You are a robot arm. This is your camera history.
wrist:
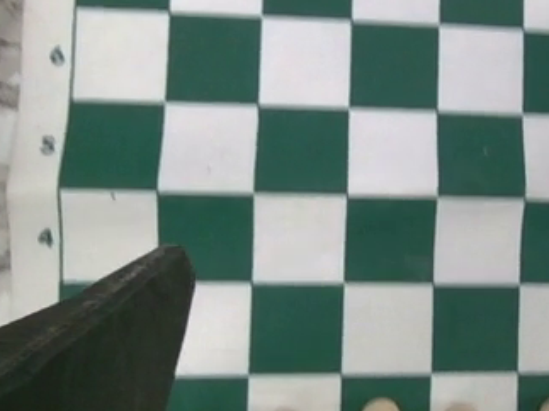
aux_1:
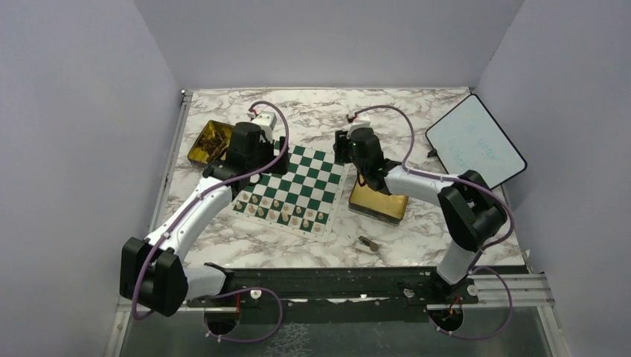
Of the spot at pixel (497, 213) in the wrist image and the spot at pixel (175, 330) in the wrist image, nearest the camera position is the spot at pixel (175, 330) in the wrist image.
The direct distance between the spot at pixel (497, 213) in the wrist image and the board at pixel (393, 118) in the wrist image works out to 0.059 metres.
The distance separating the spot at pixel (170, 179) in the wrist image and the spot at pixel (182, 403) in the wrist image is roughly 0.089 metres.
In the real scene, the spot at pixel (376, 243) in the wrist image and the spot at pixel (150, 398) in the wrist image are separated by 0.182 metres, point to point.
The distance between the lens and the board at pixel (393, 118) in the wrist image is 0.303 metres.
